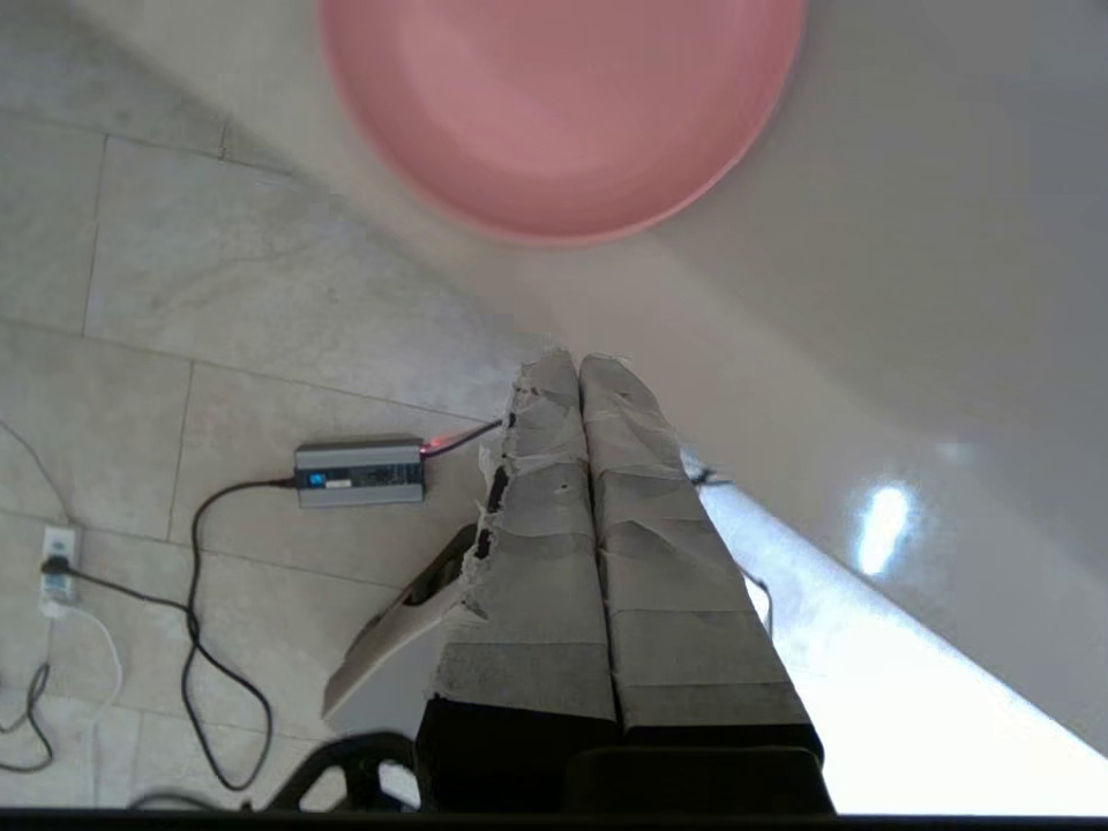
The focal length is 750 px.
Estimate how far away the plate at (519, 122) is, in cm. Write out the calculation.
Real size ≈ 17.2 cm
Opposite edges: (353, 122), (766, 122)
Size in the image = 766 − 353 = 413 px
Depth = focal length × real size ÷ size in the image = 750 × 17.2 ÷ 413 = 31.2 cm
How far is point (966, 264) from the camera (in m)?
0.358
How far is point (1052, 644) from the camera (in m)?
0.408
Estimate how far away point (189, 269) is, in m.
1.220
